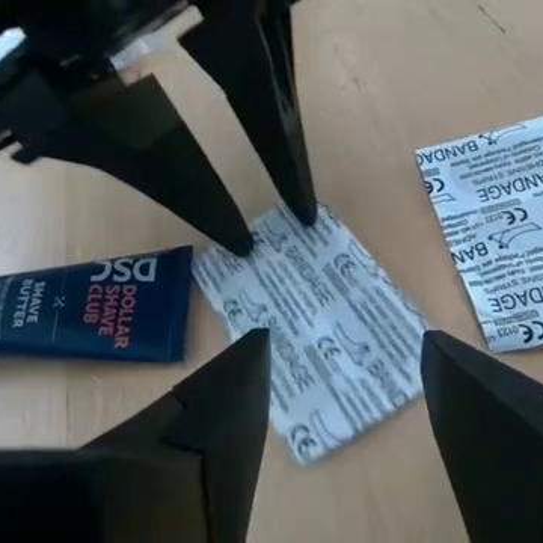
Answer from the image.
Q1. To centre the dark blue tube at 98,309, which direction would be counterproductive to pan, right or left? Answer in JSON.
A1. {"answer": "right"}

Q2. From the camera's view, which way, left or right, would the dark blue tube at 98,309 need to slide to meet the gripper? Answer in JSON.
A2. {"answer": "right"}

